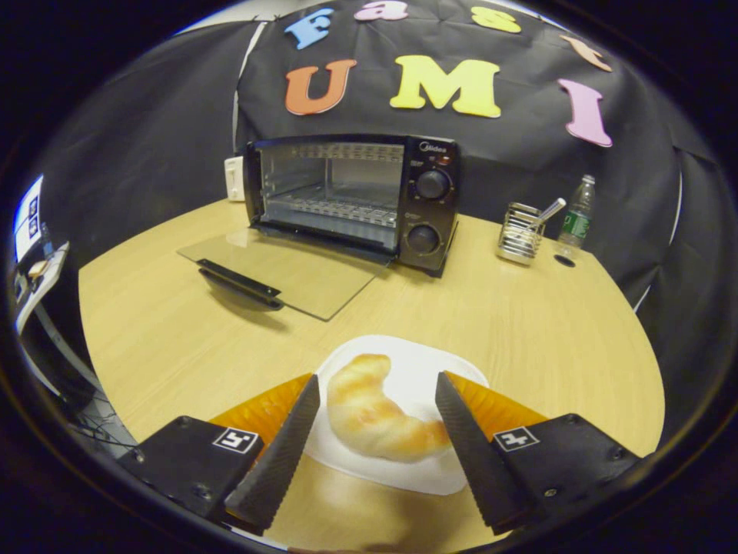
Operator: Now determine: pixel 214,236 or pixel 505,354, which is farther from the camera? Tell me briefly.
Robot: Between pixel 214,236 and pixel 505,354, the more distant from the lens is pixel 214,236.
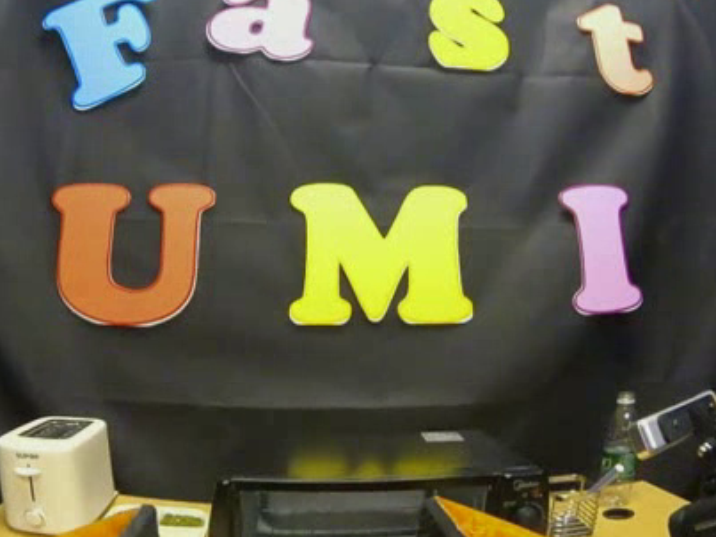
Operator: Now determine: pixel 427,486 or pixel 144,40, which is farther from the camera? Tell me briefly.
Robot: Between pixel 427,486 and pixel 144,40, the more distant from the lens is pixel 144,40.
